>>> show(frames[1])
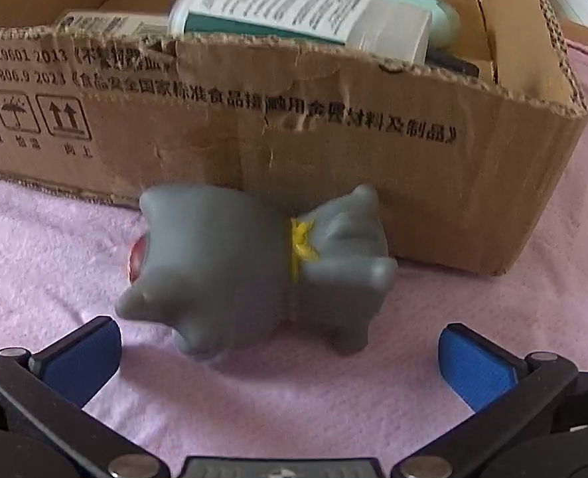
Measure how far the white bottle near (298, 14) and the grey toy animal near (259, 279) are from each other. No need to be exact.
8 centimeters.
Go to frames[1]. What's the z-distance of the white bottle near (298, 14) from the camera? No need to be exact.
14 centimeters.
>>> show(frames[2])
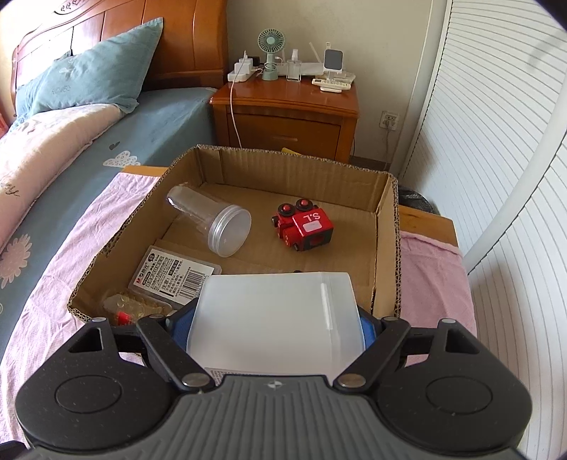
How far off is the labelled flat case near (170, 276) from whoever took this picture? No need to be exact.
25 centimeters.
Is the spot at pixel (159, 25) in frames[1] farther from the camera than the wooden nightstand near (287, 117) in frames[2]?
Nope.
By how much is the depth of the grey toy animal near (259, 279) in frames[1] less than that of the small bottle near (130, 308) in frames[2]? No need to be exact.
6 centimeters.
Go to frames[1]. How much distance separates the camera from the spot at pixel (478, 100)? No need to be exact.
12 centimeters.
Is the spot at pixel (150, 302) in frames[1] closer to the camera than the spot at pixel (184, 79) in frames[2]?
Yep.
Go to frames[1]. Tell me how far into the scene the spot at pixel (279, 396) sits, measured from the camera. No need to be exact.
15 centimeters.
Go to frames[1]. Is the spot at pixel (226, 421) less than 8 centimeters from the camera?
Nope.
